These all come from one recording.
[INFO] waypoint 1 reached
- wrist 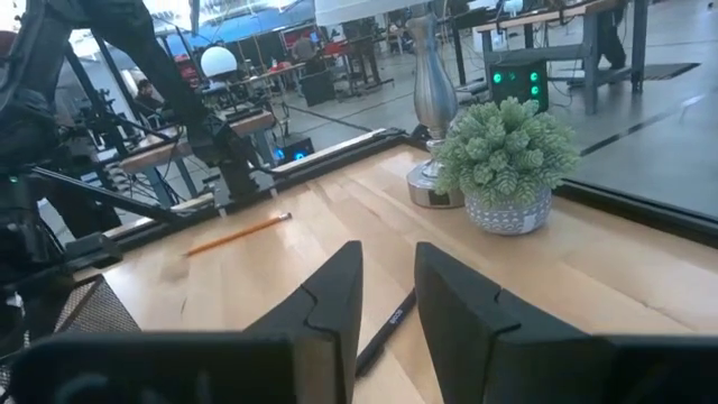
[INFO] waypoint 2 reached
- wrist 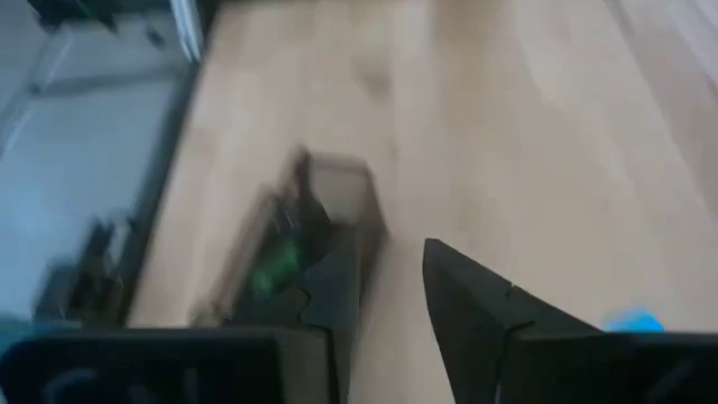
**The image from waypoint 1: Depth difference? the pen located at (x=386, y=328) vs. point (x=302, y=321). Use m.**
0.273

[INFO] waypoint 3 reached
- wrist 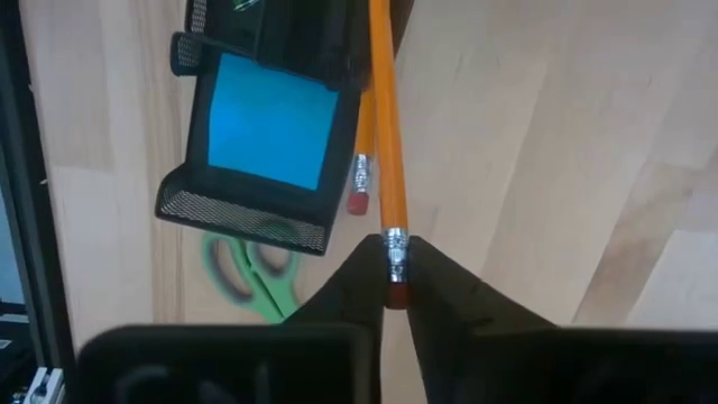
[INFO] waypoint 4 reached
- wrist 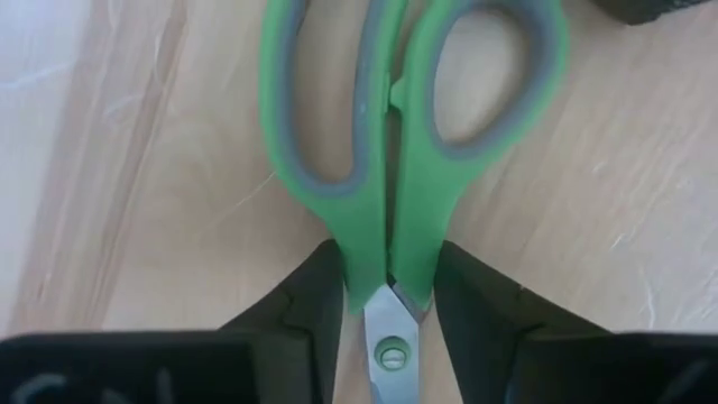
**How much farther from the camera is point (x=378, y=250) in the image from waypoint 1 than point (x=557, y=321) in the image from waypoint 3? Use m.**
0.155

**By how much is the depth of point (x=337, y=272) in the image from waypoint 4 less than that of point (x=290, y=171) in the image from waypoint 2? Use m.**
0.274

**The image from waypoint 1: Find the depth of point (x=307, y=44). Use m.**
4.183

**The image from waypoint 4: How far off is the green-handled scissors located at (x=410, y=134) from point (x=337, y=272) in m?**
0.037

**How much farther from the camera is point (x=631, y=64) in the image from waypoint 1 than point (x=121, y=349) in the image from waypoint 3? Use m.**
3.197

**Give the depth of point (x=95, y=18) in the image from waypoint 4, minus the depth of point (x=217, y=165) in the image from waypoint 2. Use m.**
-0.292

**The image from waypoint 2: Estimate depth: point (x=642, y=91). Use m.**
0.339

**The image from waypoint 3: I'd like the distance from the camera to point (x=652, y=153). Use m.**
0.260

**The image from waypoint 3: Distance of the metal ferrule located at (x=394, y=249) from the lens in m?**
0.099

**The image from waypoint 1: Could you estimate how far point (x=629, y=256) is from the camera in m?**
0.337

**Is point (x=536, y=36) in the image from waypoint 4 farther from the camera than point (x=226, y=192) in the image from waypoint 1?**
no

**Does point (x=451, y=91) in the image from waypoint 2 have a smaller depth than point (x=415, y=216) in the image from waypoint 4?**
no

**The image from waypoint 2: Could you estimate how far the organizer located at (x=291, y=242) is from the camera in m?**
0.302

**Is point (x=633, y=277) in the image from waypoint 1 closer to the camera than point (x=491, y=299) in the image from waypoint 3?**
no

